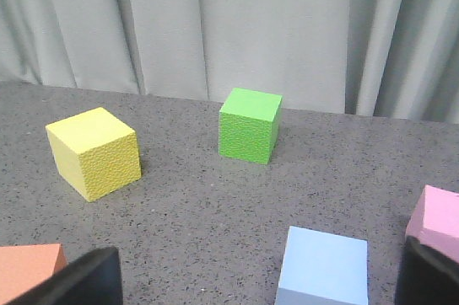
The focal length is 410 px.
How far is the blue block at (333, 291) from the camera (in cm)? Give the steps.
Real size ~ 6.0 cm
Endpoints: (279, 281), (367, 298)
Size in the image = sqrt((367 - 279)**2 + (298 - 281)**2) = 90 px
Distance = focal length * real size / size in the image = 410 * 6.0 / 90 = 27.3 cm
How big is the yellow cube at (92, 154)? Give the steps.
Real size ~ 9.0 cm
Endpoints: (56, 167), (136, 140)
Size in the image = sqrt((136 - 56)**2 + (167 - 140)**2) = 84 px
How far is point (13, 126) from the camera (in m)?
0.50
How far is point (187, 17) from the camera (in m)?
0.51
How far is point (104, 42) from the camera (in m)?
0.54
